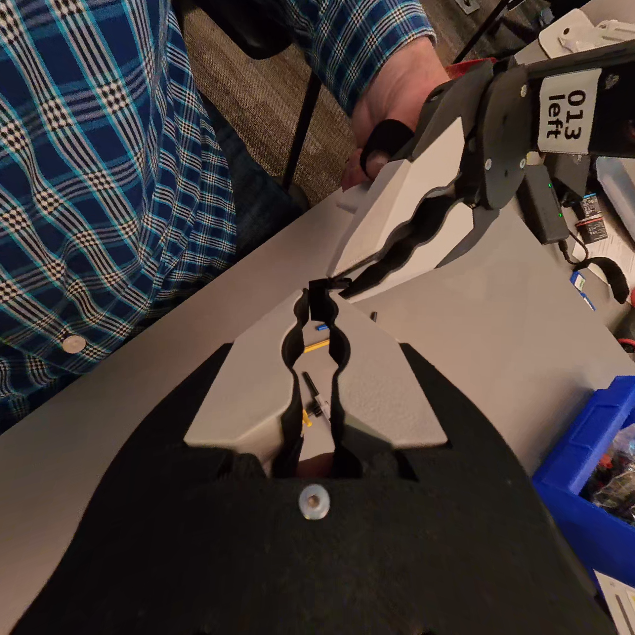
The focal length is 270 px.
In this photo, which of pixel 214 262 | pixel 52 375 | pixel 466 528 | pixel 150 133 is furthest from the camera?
pixel 214 262

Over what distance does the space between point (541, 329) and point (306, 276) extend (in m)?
0.345

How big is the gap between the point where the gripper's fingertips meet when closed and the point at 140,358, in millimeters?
175

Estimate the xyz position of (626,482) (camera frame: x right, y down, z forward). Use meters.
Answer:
(0.332, 0.176, 0.286)

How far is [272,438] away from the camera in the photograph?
0.223 ft

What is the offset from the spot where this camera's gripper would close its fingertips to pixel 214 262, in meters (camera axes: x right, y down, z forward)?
(-0.108, -0.043, 0.128)

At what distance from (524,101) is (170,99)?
0.233m

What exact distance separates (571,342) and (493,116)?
396mm

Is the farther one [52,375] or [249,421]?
[52,375]

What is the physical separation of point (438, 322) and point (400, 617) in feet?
1.051

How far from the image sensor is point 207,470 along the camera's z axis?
58 mm

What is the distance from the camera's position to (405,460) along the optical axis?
61 mm

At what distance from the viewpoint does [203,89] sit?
1038 mm

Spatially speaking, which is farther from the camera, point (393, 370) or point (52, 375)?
point (52, 375)

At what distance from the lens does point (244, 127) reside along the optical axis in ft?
3.486

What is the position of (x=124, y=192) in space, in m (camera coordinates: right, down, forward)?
(-0.103, -0.067, 0.142)

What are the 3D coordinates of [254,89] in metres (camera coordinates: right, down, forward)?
(-0.260, -0.946, 1.105)

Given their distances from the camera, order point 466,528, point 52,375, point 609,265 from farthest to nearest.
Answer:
point 609,265 > point 52,375 > point 466,528

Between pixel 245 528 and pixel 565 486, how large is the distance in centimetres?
38.4

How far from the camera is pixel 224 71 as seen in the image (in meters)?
1.079

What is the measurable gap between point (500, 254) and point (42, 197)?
0.462 metres

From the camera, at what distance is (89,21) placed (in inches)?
3.98

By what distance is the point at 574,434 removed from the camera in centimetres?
32.1

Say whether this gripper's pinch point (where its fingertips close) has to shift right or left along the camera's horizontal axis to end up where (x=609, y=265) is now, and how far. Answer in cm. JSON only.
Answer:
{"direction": "right", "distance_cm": 49.2}

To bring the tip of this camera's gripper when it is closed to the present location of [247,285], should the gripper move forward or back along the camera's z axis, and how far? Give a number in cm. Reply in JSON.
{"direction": "forward", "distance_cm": 11.2}

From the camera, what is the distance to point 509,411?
0.333 m
